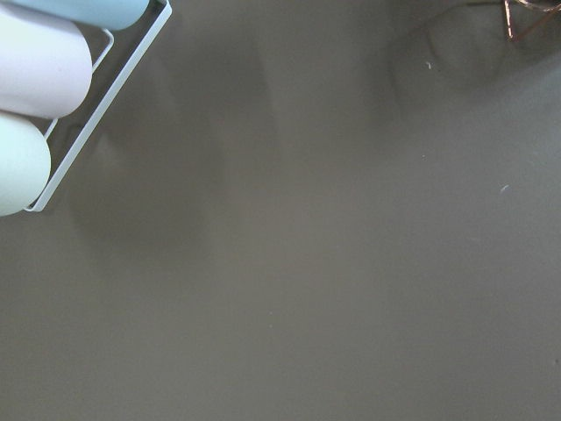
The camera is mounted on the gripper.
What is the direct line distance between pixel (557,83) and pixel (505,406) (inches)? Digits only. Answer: 12.9
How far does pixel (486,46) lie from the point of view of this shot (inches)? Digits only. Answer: 16.4
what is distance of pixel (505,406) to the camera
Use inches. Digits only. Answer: 15.4
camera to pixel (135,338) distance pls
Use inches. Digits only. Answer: 15.1
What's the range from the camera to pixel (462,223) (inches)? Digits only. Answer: 15.8
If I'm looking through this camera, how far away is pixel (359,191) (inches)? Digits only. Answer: 15.8
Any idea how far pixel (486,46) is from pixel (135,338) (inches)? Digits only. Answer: 17.9
